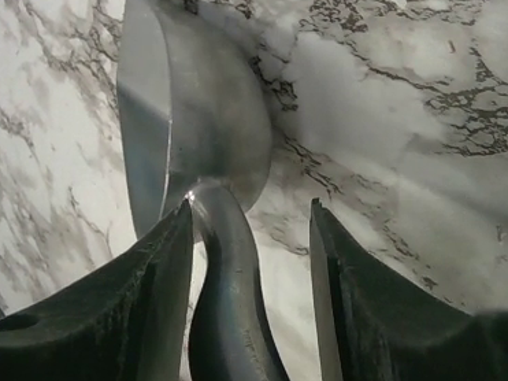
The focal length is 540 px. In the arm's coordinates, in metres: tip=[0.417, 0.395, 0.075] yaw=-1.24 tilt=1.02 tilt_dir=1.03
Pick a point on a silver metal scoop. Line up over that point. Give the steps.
Silver metal scoop: pixel (195, 122)
Going straight down, the gripper lands at: (251, 217)
Error right in the picture ≈ -0.035 m
Error up in the picture ≈ 0.024 m
Picture right, in the arm's axes = (cos(yaw), sin(yaw)) = (cos(-1.24), sin(-1.24)) = (0.325, -0.946)
Picture up, in the arm's axes = (-sin(yaw), cos(yaw)) = (0.946, 0.325)
Move = error right * picture right + error up * picture up = -0.035 * (0.325, -0.946) + 0.024 * (0.946, 0.325) = (0.011, 0.041) m
Target = tip + move = (0.417, 0.395) + (0.011, 0.041) = (0.428, 0.436) m
Distance to move = sqrt(0.011^2 + 0.041^2) = 0.042 m
Lined up before moving (within 0.02 m)? 0.042 >= 0.02, so no
